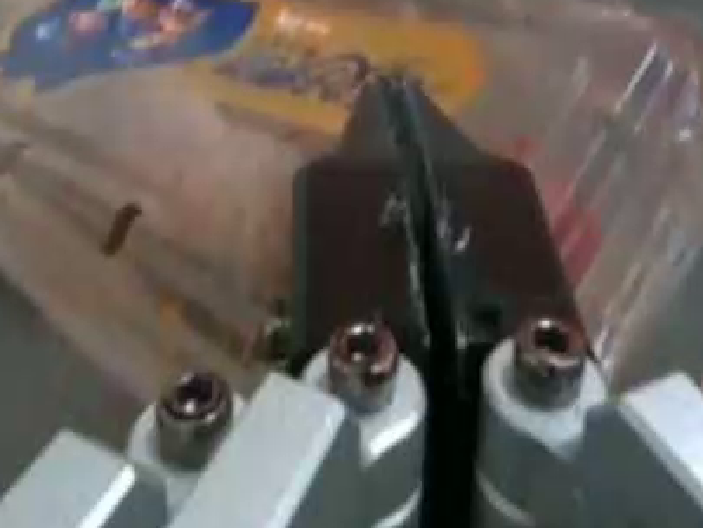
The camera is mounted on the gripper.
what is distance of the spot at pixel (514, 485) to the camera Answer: 9.4cm.
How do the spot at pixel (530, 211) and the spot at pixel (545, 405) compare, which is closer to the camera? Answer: The spot at pixel (545, 405).
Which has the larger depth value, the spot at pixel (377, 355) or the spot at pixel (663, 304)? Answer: The spot at pixel (663, 304).
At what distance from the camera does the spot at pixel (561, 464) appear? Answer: 8.9cm.
